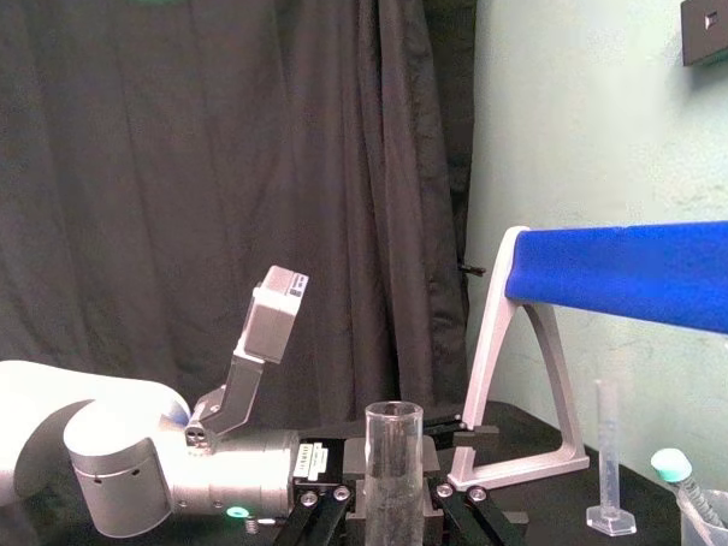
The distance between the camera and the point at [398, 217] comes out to 87.3 centimeters.
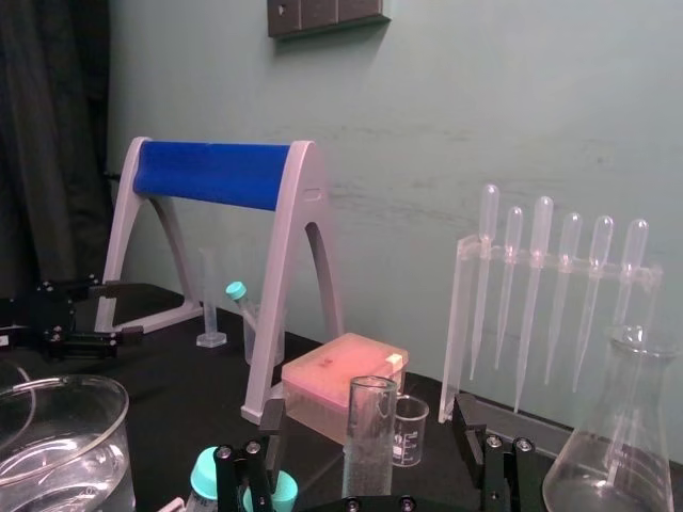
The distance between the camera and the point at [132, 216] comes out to 56.0 centimeters.
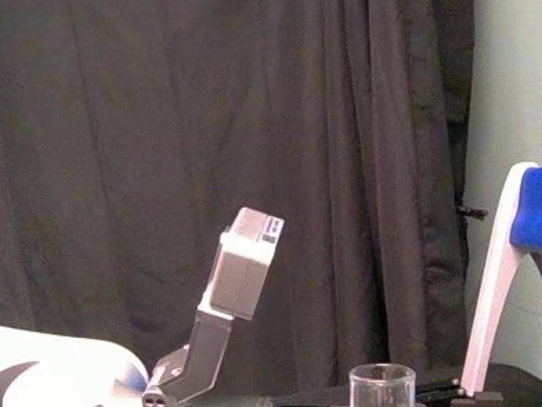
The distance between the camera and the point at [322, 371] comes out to 104.3 centimeters.
